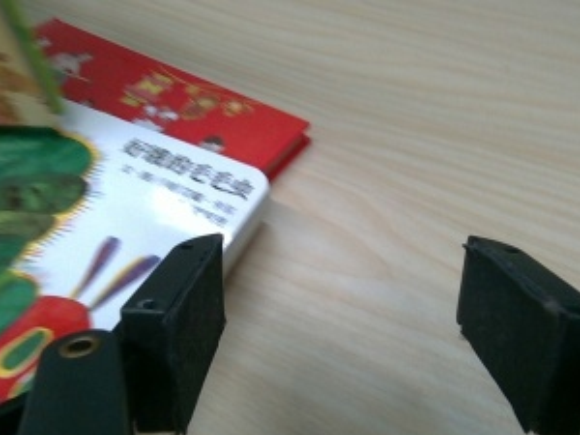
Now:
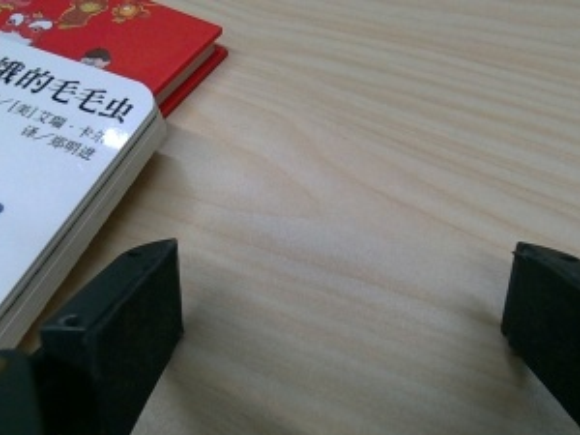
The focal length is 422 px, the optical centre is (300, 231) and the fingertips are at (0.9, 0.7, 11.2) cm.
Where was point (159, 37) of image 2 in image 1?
[260, 128]
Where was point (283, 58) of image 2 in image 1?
[356, 148]
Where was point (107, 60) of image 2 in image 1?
[220, 145]
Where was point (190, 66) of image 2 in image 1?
[283, 152]
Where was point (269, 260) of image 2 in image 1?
[351, 312]
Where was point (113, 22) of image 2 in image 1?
[224, 115]
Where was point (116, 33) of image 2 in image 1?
[227, 124]
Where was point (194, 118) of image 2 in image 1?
[286, 194]
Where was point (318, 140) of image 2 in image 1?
[387, 216]
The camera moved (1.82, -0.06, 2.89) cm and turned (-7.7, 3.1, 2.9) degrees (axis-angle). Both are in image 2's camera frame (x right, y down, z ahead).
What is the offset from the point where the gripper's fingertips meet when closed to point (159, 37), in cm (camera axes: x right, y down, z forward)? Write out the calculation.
Same point in image 1: (260, 128)
Lens distortion: small
With the camera's turn undone = (260, 128) rotated by (7.7, -3.1, -2.9) degrees = (228, 67)
Parallax in x = 228 - 159 = 69 px
Pixels from centre = 228 - 300 = -72 px
Depth = (focal length · move right - pixels from centre · move ahead) / parallax = (422 · 1.82 - (-72) · 2.89) / 69 = (768.04 - (-208.08)) / 69 = 976.12 / 69 = 14.1 cm
Right of the camera = (x - centre x) · depth / focal length = (159 - 300) · 14.1 / 422 = -4.7 cm
Down from the camera = (y - centre y) · depth / focal length = (37 - 231) · 14.1 / 422 = -6.5 cm
From the fingertips = (right, down, depth) - fingertips = (-4.7, -6.5, 14.1) - (0.9, 0.7, 11.2) = (-5.6, -7.2, 2.9) cm
Would closing now pinch that exact spot? no
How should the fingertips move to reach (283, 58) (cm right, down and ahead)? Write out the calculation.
Same point in image 1: (356, 148)
Lens distortion: small
With the camera's turn undone = (356, 148) rotated by (7.7, -3.1, -2.9) degrees = (329, 85)
Parallax in x = 329 - 283 = 46 px
Pixels from centre = 329 - 300 = 29 px
Depth = (focal length · move right - pixels from centre · move ahead) / parallax = (422 · 1.82 - 29 · 2.89) / 46 = (768.04 - 83.81) / 46 = 684.23 / 46 = 14.9 cm
Right of the camera = (x - centre x) · depth / focal length = (283 - 300) · 14.9 / 422 = -0.6 cm
Down from the camera = (y - centre y) · depth / focal length = (58 - 231) · 14.9 / 422 = -6.1 cm
From the fingertips = (right, down, depth) - fingertips = (-0.6, -6.1, 14.9) - (0.9, 0.7, 11.2) = (-1.5, -6.8, 3.7) cm
Would closing now pinch that exact spot? no
